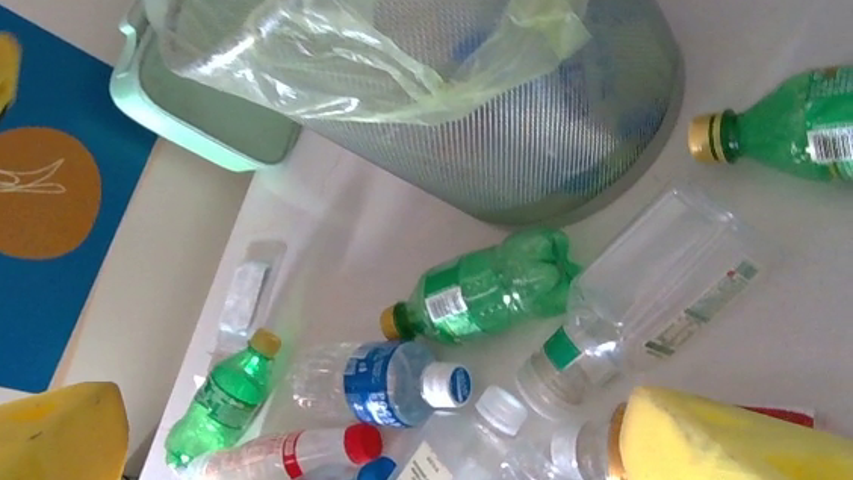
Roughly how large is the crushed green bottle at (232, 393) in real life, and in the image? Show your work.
True size ≈ 15.7 cm
Endpoints: (182, 467), (273, 334)
Size in pixels = sqrt((273 - 182)^2 + (467 - 334)^2) = 161 px
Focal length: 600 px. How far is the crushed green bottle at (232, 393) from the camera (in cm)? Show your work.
Distance = focal length * true size / size in pixels = 600 * 15.7 / 161 = 58.5 cm
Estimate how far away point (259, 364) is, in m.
0.600
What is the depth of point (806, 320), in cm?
30.9
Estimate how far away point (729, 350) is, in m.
0.330
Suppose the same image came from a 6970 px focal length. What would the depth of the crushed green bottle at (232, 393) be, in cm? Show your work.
Distance = focal length * true size / size in pixels = 6970 * 15.7 / 161 = 679.7 cm
